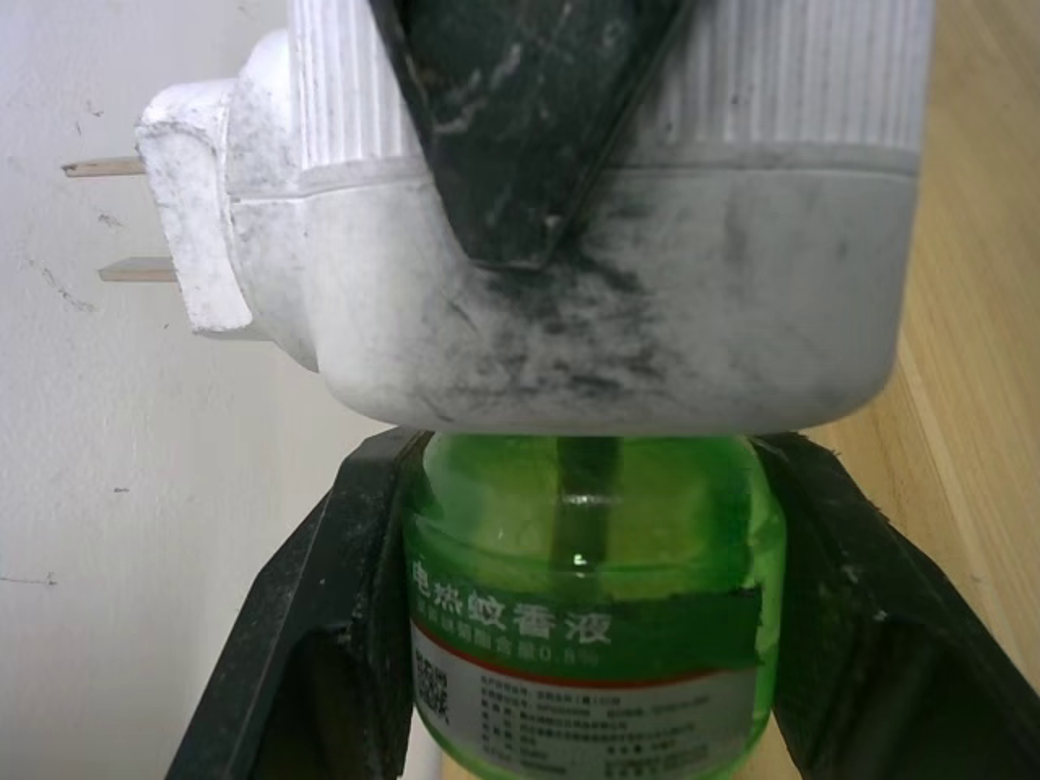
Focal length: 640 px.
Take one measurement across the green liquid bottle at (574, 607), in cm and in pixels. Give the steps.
True span ≈ 3.8 cm
Endpoints: (410, 605), (780, 611)
Apparent span = √((780 − 410)² + (611 − 605)²) = 370 px
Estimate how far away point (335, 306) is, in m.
0.06
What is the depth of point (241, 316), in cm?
6.7
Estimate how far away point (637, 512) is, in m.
0.06
